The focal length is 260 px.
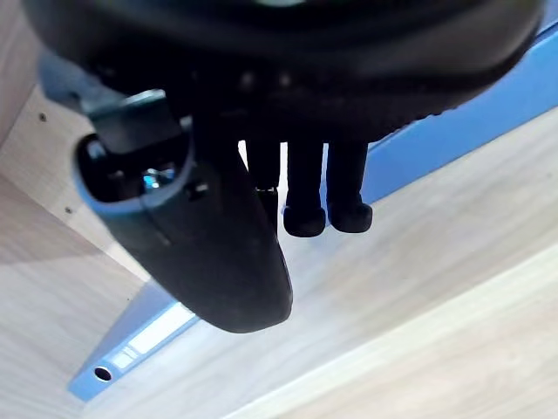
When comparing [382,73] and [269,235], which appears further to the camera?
[269,235]

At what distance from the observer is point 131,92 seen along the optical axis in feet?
0.159

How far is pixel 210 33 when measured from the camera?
0.132 feet

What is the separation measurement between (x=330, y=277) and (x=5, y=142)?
53.3cm

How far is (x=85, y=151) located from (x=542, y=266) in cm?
15.2

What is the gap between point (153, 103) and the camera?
47 millimetres

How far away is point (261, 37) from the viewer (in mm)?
41

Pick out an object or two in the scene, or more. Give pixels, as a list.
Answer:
- cabinet shelf [392,287]

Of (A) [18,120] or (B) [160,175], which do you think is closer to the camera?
(B) [160,175]

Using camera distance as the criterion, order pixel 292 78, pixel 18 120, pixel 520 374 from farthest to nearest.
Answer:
pixel 18 120 > pixel 520 374 > pixel 292 78

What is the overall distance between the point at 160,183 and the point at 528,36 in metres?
0.076

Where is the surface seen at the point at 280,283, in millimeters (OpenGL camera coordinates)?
(-1, -20, -73)

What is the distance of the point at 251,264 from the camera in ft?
0.210

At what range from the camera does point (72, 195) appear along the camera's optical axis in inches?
16.68

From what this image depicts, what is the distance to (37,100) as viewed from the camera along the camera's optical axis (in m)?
0.370

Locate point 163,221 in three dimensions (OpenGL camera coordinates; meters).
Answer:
(-0.024, -0.002, -0.053)

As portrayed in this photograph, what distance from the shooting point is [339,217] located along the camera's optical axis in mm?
122
